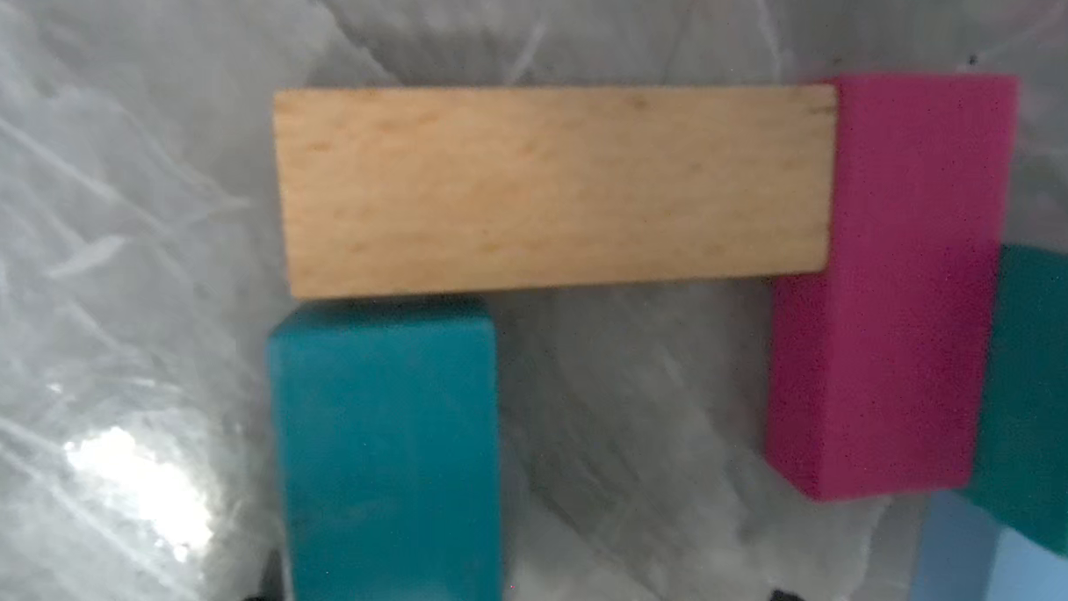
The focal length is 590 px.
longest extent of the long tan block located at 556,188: 7 cm
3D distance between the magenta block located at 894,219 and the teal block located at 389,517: 8 cm
